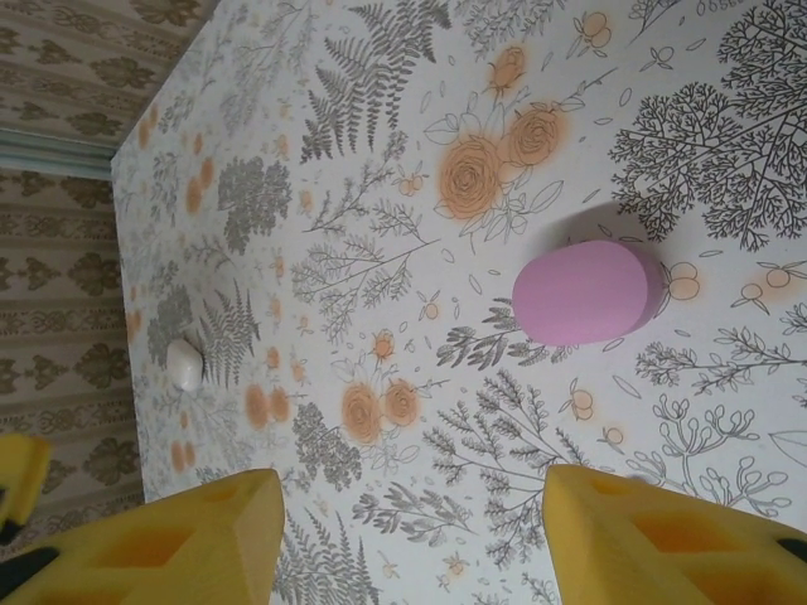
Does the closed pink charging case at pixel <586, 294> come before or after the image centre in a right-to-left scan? before
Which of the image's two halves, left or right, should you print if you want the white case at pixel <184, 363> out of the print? right
